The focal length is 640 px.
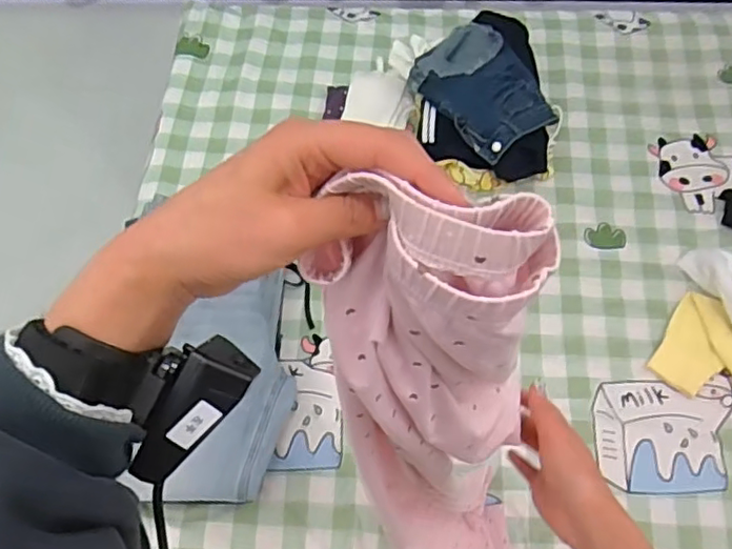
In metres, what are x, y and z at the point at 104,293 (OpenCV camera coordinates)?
(-0.104, 0.008, 0.263)

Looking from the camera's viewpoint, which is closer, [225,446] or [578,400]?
[225,446]

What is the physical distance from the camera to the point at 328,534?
935 mm

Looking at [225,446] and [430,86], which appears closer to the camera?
[225,446]

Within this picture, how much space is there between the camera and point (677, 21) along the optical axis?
56.64 inches

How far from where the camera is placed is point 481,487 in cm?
92.0

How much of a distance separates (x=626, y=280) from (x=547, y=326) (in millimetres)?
175

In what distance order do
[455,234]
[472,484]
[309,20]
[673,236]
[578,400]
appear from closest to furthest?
1. [455,234]
2. [472,484]
3. [578,400]
4. [673,236]
5. [309,20]

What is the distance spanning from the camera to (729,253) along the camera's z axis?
45.20 inches

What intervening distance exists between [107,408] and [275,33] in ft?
4.453

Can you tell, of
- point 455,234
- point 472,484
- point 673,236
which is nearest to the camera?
point 455,234

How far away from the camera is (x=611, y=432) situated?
996mm

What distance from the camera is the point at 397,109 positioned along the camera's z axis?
1.312m

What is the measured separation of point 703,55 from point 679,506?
0.980 metres

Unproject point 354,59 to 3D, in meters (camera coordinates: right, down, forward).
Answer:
(-0.022, -0.465, 1.442)

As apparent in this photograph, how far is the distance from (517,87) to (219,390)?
1.122m

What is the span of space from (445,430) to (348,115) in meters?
0.998

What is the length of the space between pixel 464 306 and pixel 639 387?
90.2 cm

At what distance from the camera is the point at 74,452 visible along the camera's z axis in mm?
255

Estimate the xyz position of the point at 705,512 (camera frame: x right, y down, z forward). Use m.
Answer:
(0.530, 0.372, 0.942)

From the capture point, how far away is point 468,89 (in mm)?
1259

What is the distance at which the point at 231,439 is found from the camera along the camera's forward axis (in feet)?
3.015

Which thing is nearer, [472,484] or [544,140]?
[472,484]
